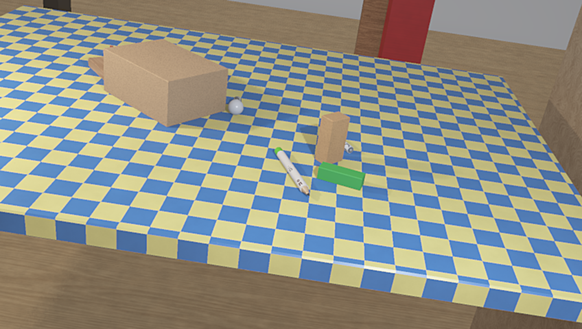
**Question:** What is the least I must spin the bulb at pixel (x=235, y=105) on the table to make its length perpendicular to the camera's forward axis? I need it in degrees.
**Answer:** about 90°

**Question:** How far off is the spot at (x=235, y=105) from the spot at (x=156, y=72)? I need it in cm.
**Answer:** about 12.9 cm

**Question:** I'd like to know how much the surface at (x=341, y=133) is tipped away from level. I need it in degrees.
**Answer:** about 90°

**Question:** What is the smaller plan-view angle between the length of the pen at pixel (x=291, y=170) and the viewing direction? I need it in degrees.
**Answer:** about 23°

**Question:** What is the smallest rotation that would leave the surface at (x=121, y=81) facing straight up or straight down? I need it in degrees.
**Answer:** about 90°

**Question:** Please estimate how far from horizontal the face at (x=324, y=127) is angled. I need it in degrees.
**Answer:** about 90°

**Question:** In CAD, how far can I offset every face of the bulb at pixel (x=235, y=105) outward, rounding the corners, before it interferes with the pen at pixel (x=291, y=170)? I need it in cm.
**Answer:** about 12.4 cm

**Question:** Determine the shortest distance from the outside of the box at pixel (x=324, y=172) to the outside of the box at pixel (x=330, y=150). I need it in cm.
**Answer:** about 2.1 cm

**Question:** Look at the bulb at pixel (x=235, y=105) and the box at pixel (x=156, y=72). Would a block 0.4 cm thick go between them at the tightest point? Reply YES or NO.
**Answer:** YES

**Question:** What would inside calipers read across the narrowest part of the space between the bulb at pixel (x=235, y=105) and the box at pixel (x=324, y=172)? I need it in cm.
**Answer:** about 19.2 cm

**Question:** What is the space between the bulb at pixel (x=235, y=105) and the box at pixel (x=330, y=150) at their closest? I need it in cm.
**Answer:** about 16.0 cm

